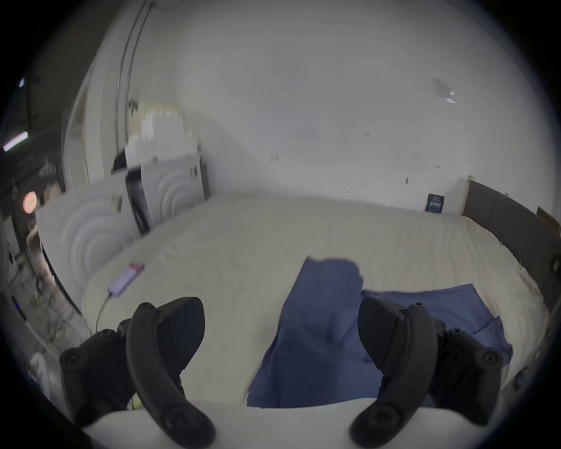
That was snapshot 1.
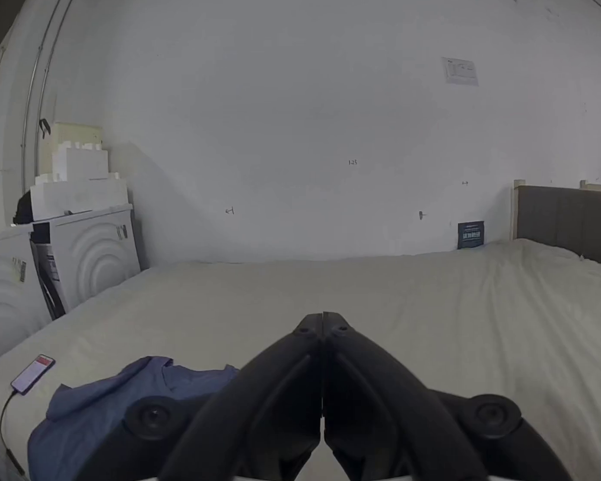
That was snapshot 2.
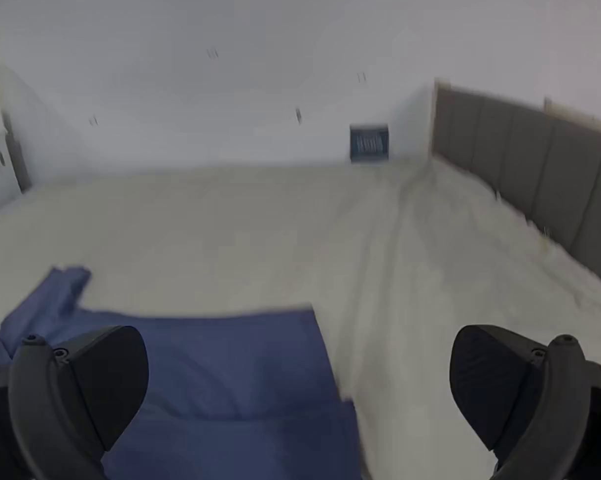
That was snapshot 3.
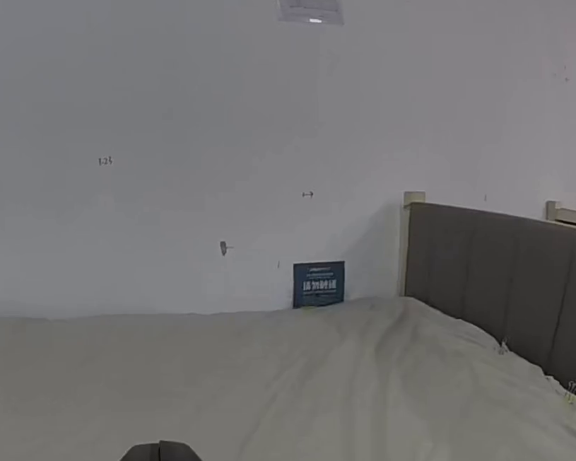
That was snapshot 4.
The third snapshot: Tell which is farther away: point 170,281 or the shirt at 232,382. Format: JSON {"value": "point 170,281"}
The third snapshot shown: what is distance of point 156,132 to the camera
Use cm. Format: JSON {"value_cm": 107}
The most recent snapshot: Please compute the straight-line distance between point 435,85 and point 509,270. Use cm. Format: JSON {"value_cm": 80}
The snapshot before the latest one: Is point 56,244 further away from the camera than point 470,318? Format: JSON {"value": true}
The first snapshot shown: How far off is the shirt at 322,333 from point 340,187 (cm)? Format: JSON {"value_cm": 103}
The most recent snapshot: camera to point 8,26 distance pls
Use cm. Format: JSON {"value_cm": 94}
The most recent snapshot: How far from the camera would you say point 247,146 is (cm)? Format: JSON {"value_cm": 120}
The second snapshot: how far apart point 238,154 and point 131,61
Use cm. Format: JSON {"value_cm": 113}
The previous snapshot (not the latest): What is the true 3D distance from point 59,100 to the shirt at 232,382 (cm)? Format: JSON {"value_cm": 150}
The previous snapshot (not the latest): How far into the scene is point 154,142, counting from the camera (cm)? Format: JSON {"value_cm": 109}
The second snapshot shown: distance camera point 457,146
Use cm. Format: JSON {"value_cm": 103}
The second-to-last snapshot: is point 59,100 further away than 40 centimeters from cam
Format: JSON {"value": true}
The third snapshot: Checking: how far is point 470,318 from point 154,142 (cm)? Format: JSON {"value_cm": 129}
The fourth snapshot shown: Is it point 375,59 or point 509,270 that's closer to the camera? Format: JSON {"value": "point 509,270"}
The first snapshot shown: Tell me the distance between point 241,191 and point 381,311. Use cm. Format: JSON {"value_cm": 136}
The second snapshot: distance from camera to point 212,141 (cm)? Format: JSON {"value_cm": 118}
